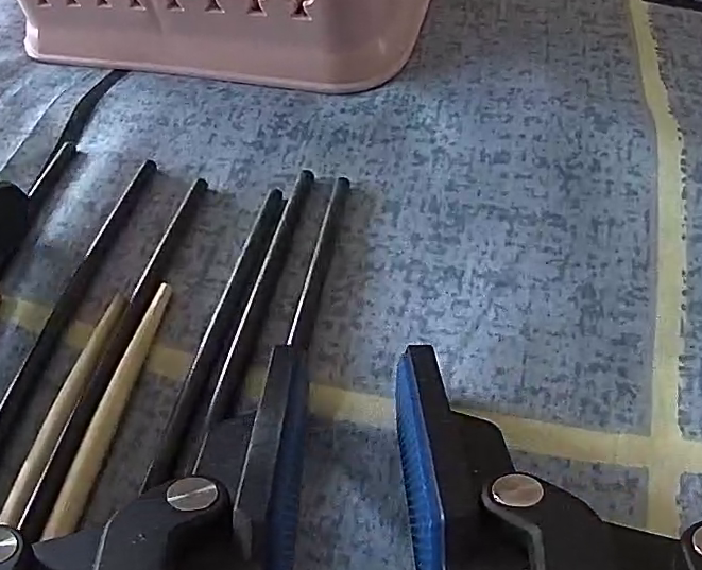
**Is the distance from the camera to the point at (12, 566) greater than the distance to the point at (443, 97)?**
No

**The point at (188, 490) or the point at (601, 120): which one is farther away from the camera?**
point at (601, 120)

**What's the range from the camera to the point at (435, 151) in millimetres?**
161

**Estimate the camera's range to the point at (63, 264). I need it in millimetres.**
155

**What is the depth value of the point at (132, 350) in millimetres?**
139

**Estimate the distance that separates the point at (188, 490) and the point at (12, 566). I need it in millimetres.**
26

